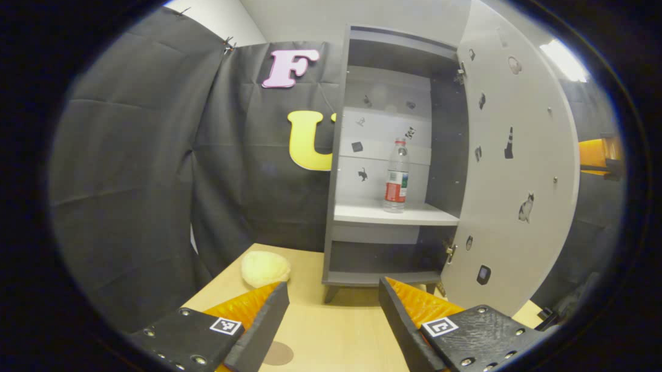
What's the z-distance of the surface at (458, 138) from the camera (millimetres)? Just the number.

509

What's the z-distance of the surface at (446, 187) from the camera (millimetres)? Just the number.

586

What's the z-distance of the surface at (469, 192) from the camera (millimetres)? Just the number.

440

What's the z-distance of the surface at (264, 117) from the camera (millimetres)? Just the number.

948

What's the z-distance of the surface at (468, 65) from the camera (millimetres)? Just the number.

364

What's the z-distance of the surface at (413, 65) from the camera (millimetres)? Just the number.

602

